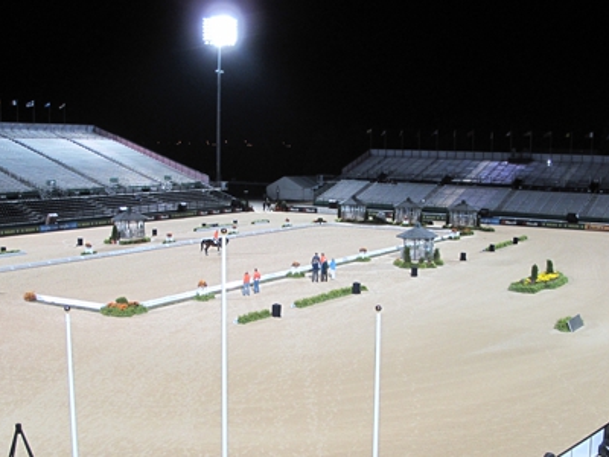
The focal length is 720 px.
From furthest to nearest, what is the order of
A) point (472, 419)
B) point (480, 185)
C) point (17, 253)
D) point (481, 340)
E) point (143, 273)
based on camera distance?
1. point (480, 185)
2. point (17, 253)
3. point (143, 273)
4. point (481, 340)
5. point (472, 419)

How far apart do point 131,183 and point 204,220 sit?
11.0m

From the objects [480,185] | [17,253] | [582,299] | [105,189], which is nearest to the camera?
[582,299]

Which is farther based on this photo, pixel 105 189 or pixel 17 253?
pixel 105 189

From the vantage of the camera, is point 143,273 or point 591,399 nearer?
point 591,399

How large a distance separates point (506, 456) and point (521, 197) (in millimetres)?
63769

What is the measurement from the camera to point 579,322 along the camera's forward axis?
80.6 feet

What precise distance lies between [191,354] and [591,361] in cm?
1150

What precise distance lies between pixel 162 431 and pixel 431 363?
27.1 ft

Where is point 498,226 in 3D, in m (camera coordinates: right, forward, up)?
(17.32, 64.33, 0.20)

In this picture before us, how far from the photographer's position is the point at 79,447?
46.3 ft

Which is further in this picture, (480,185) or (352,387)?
(480,185)

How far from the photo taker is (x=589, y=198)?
71.6m

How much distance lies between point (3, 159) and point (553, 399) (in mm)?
62108

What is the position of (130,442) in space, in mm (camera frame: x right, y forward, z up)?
(-3540, 14511, -4342)

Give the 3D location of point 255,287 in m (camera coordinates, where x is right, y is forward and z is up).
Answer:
(-2.10, 30.41, -2.49)

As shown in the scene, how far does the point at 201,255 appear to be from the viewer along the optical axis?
42445mm

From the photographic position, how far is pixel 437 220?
65.8 metres

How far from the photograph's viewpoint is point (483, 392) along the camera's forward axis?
17708 mm

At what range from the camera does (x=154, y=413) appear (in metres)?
16.2

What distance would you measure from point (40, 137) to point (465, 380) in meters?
69.9

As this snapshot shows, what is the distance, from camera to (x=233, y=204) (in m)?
74.5

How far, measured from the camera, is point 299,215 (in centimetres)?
7075
